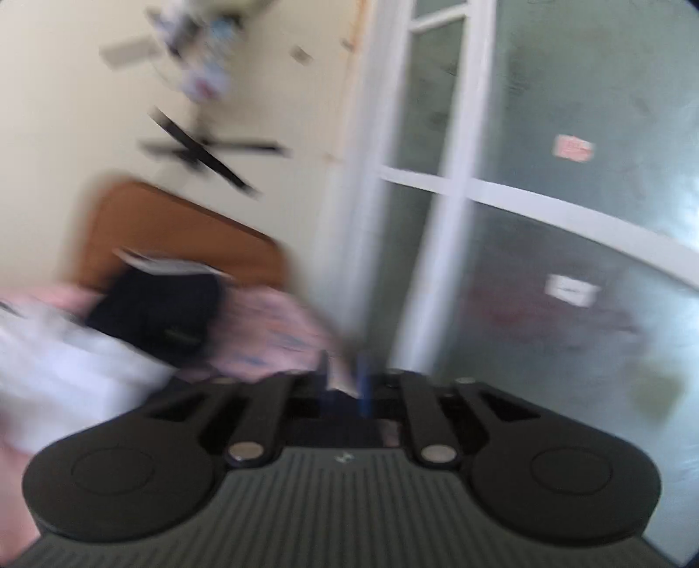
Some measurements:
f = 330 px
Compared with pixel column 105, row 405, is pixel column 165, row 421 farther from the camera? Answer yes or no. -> No.
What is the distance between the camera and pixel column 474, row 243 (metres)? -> 0.377
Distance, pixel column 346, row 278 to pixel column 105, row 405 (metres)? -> 0.497
